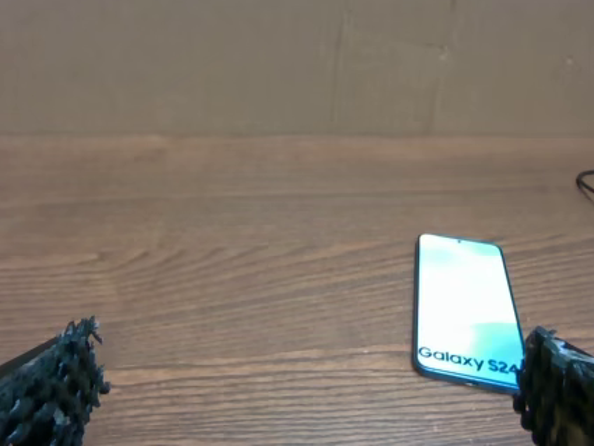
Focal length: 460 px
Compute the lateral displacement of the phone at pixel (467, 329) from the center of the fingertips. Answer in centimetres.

Something like 10.9 centimetres to the right.

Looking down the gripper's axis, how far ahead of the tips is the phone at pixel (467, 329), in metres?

Approx. 0.176 metres.

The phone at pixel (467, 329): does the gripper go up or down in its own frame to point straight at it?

Shift down.

